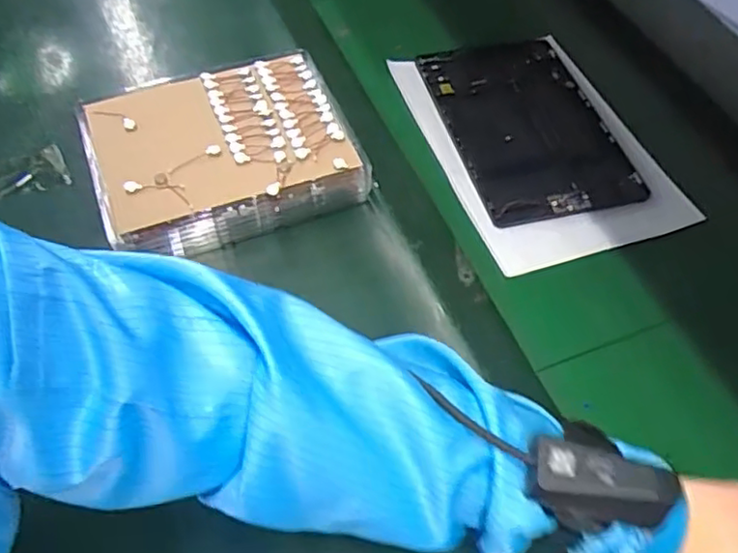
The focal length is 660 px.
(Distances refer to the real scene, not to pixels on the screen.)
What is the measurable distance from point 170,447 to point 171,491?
0.04m

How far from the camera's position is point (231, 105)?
0.57 metres

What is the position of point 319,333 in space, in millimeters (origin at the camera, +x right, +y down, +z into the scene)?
(-24, 28, 322)

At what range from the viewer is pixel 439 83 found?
671mm

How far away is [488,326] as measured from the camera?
0.51 meters

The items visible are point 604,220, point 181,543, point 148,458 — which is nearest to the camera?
point 148,458

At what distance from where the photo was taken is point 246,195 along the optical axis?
0.52m

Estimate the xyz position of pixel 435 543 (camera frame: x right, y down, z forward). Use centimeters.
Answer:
(3.4, 13.8, 33.9)

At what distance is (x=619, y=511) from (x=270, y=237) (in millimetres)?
339

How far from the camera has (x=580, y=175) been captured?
604 millimetres

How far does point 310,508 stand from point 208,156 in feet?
1.07

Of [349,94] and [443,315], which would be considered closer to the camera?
[443,315]

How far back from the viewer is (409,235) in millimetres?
546

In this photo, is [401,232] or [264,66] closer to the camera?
[401,232]

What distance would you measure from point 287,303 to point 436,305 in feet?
0.71

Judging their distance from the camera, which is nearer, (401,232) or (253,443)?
(253,443)

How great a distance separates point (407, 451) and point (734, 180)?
45.1 centimetres

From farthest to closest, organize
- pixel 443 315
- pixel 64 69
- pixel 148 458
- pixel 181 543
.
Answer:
pixel 64 69 → pixel 443 315 → pixel 181 543 → pixel 148 458

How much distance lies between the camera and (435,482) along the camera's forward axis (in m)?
0.33

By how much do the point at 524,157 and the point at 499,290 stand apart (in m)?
0.16

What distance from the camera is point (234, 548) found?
0.40m

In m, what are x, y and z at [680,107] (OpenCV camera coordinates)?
(0.296, -0.160, 0.622)

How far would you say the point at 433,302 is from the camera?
51.9 cm
